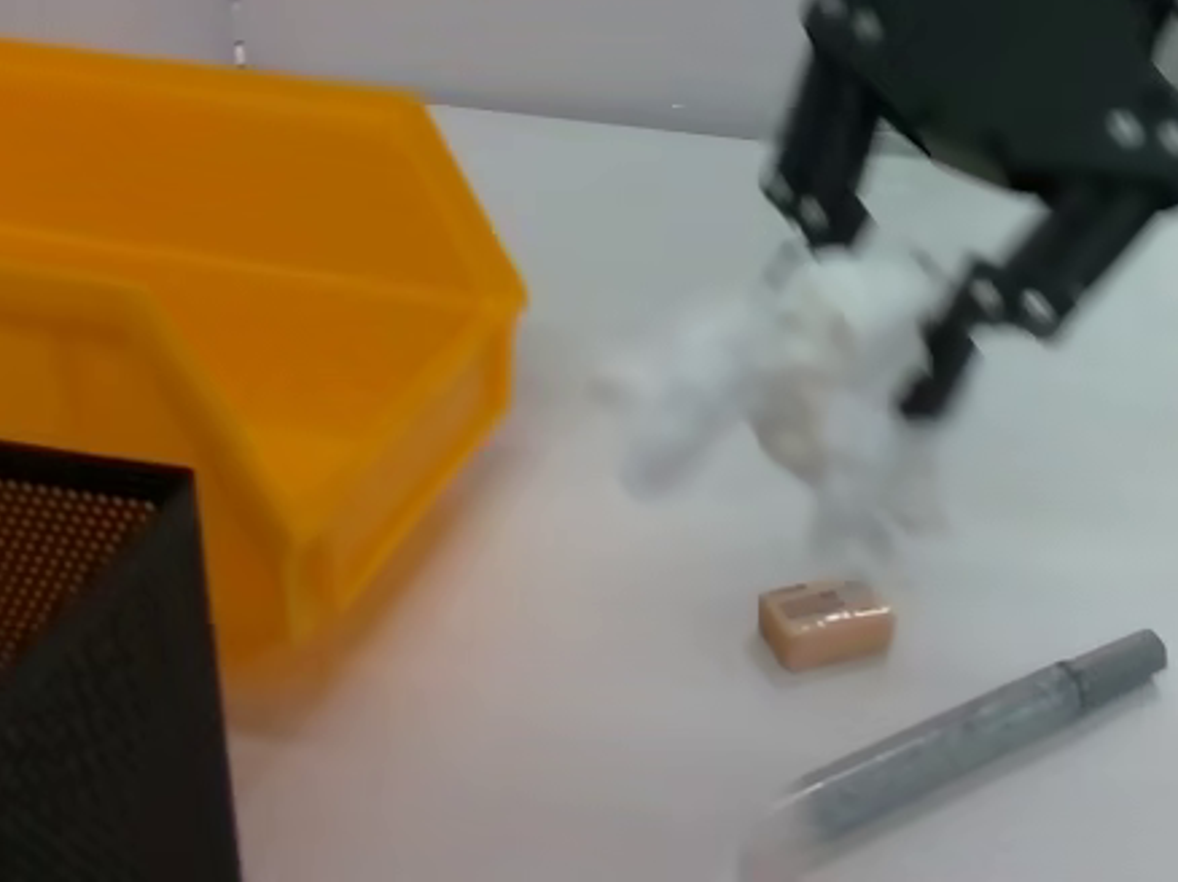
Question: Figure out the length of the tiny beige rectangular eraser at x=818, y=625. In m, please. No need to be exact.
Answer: Roughly 0.04 m.

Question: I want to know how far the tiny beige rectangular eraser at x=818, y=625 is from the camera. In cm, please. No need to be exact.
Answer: About 44 cm from the camera.

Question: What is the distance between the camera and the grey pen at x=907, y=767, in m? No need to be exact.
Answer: I'd estimate 0.40 m.

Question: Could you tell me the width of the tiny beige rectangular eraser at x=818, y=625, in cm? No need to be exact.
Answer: I'd put it at 2 cm.

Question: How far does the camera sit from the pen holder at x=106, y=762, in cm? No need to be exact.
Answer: I'd estimate 29 cm.

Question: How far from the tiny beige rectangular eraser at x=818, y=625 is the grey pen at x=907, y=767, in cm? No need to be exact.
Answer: Just about 5 cm.

